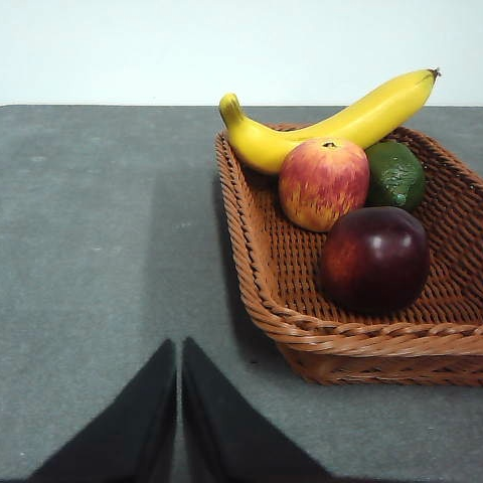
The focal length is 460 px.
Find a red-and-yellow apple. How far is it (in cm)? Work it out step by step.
Pixel: (323, 183)
Edges: (277, 182), (369, 188)
Size in pixels = √((369 - 277)² + (188 - 182)²) = 92 px
True size ≈ 6.9 cm
Depth = focal length × true size / size in pixels = 460 × 6.9 / 92 = 34.5 cm
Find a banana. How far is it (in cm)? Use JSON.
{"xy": [333, 121], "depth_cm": 40.7}
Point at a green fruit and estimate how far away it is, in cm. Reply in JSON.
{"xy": [394, 173], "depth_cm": 36.4}
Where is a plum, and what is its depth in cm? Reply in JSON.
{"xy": [374, 258], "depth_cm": 26.4}
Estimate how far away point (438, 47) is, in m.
0.672
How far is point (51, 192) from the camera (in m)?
0.455
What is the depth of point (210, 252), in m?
0.368
